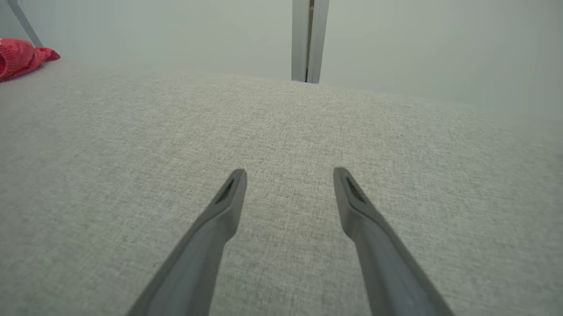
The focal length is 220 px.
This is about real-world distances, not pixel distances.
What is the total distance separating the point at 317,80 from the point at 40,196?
54.8cm

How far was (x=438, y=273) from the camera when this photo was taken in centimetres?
9.5

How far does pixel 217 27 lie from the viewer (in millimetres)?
548

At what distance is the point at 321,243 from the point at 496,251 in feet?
0.286

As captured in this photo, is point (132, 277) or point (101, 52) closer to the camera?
point (132, 277)

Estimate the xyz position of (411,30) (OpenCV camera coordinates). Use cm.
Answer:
(26.5, -25.8, 43.2)

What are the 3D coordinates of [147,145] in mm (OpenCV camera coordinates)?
(-99, -9, 160)

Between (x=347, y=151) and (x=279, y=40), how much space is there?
0.464 m

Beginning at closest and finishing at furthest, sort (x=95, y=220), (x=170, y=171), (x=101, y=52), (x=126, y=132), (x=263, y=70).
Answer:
(x=95, y=220) → (x=170, y=171) → (x=126, y=132) → (x=263, y=70) → (x=101, y=52)

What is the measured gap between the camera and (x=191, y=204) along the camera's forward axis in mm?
121

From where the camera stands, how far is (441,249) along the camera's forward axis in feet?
0.337

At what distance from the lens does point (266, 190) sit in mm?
129

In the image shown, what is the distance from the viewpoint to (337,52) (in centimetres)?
50.3

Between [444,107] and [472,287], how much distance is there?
193 millimetres

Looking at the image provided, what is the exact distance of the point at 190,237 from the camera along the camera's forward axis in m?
0.070

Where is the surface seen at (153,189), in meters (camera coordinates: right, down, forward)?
(-0.076, 0.019, 0.129)

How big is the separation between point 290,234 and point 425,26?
1.695 feet

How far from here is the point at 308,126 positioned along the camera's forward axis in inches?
7.12

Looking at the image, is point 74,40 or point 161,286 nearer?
point 161,286

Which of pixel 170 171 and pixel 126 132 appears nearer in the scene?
pixel 170 171

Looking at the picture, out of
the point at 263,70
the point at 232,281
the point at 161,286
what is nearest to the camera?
the point at 161,286

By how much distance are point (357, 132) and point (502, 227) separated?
0.104m

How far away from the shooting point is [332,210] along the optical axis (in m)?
0.118
